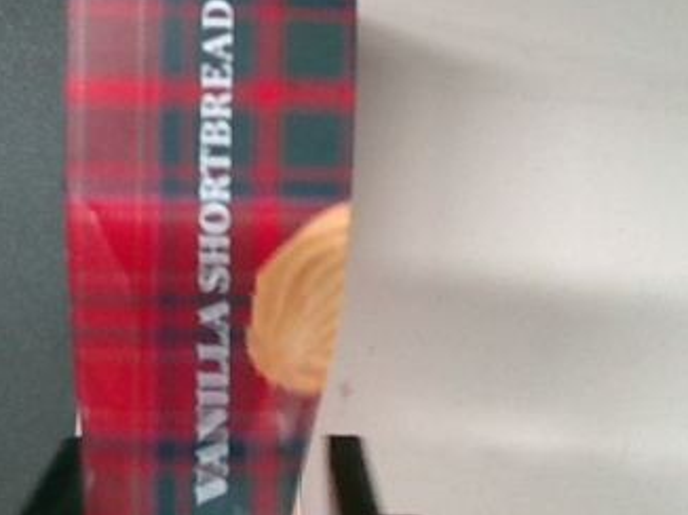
> How much farther forward along the gripper's axis is the tray located at column 640, row 279 than the fingertips?
6.3 cm.
> Needed: the hand-frame displacement taking the fingertips to the red cookie box located at column 212, row 258.
0.5 cm right, 5.4 cm up and 4.7 cm back.
> Horizontally speaking, is the tray located at column 640, row 279 right of the tool tip? (Y/N)
Y.
